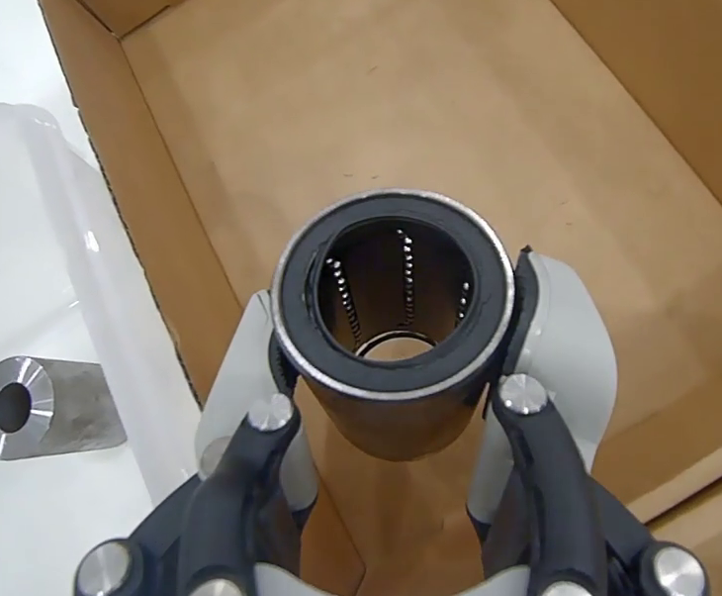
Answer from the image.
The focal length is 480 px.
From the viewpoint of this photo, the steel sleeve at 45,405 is 17.8 cm away.
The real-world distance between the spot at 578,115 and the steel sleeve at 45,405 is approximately 24.2 cm.
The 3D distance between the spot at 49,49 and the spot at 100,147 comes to 17.1 cm.
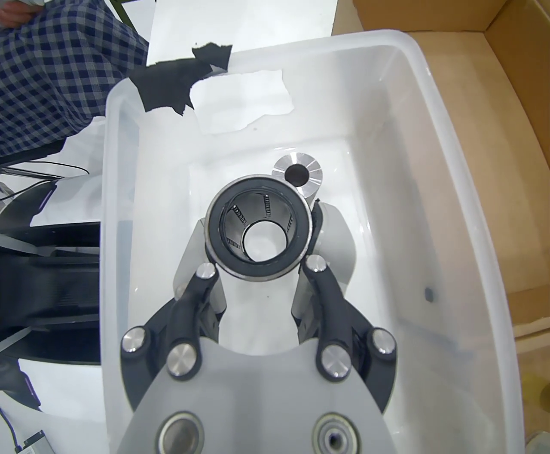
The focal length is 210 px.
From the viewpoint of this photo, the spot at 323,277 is 8.3 cm away.
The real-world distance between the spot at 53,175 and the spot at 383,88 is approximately 79.9 cm.
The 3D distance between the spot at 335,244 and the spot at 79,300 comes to 66.1 cm.
